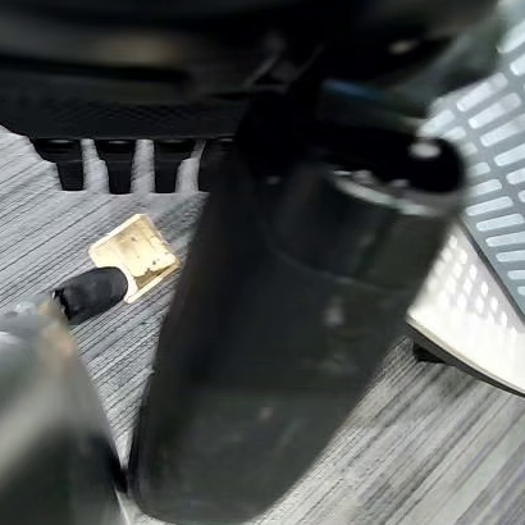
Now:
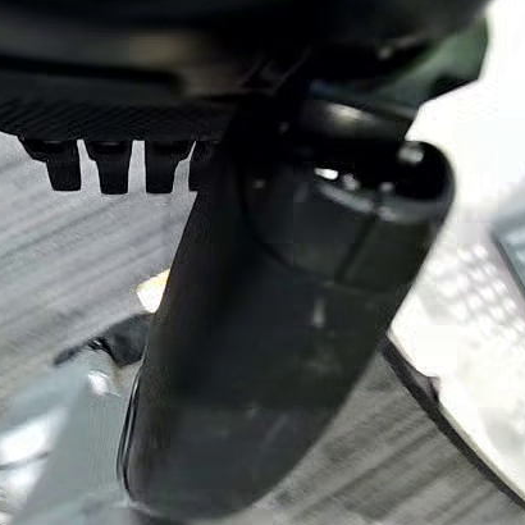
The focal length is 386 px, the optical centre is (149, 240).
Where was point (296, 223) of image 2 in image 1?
on the gripper
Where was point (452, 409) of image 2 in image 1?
hidden
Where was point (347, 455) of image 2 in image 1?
hidden
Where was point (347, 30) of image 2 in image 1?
on the gripper
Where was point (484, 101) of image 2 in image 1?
hidden
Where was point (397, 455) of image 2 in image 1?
hidden
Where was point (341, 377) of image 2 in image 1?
on the gripper
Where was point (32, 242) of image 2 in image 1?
out of view
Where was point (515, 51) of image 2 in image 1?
out of view
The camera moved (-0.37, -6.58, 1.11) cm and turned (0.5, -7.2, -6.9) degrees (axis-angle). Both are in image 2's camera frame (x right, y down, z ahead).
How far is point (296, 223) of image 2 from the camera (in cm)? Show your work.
Same point in image 1: it moves with the camera, so can't triangulate
Estimated depth ≈ 4.6 cm
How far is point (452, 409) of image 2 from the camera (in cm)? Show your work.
Same point in image 1: hidden, so can't triangulate
Estimated depth ≈ 24.6 cm
